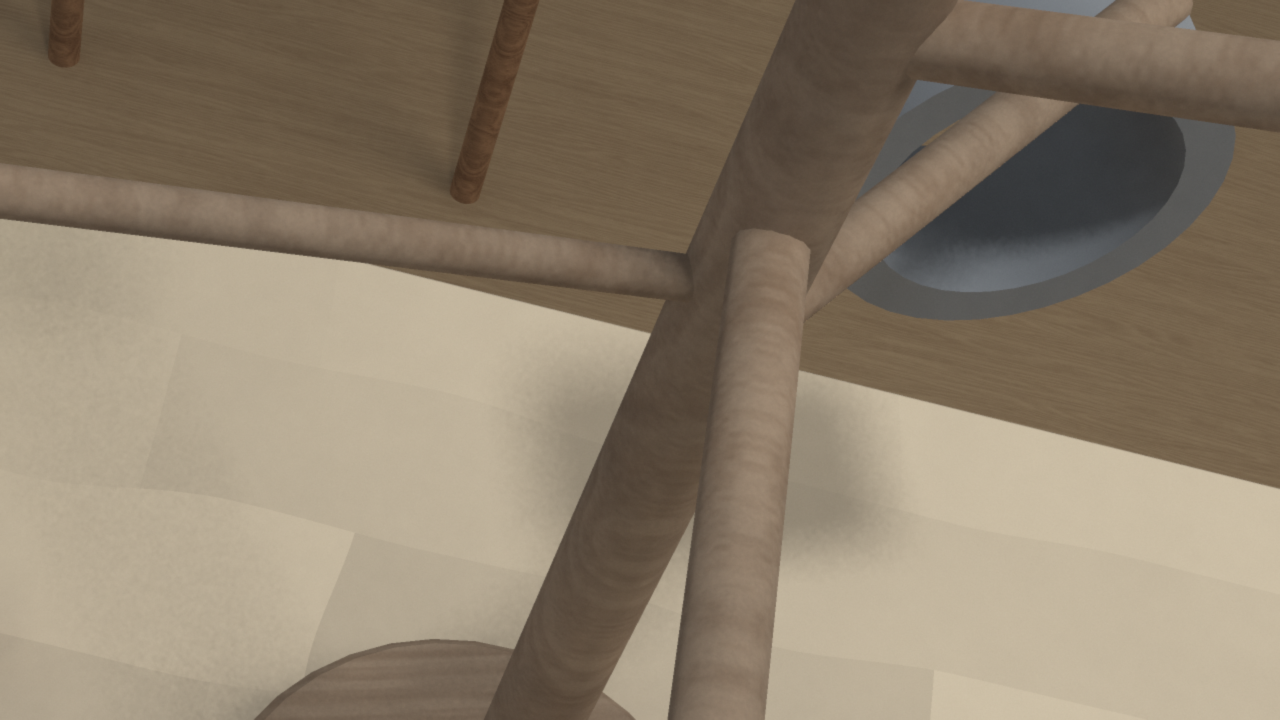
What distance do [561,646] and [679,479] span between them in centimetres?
7.2

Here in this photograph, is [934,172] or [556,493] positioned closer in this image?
[934,172]

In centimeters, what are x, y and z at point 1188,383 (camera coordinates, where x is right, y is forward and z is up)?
(52.4, 210.6, -2.2)

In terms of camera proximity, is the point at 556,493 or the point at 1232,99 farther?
the point at 556,493

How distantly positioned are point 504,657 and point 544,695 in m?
0.143

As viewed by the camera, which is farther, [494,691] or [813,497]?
[813,497]

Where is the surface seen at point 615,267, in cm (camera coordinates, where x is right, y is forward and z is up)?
(-0.4, 37.9, 1.6)

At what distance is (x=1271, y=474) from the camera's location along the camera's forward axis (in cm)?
206.5

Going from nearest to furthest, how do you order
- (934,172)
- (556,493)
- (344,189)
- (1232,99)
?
(1232,99) < (934,172) < (556,493) < (344,189)

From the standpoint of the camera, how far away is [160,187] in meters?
0.349

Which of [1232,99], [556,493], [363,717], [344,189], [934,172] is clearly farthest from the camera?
[344,189]

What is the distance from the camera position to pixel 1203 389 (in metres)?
2.107

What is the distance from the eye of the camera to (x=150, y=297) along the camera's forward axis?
2.284ft

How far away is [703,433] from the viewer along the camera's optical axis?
0.411m

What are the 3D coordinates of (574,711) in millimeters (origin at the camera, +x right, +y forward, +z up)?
(-15, 500, -80)

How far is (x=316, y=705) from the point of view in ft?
2.010

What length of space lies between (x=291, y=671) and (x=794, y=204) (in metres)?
0.322

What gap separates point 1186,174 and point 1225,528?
258mm

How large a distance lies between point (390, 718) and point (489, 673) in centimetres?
3.3

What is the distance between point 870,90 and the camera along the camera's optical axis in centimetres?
33.8

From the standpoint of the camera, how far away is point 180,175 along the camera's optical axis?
194.4 centimetres

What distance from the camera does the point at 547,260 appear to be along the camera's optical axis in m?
0.374
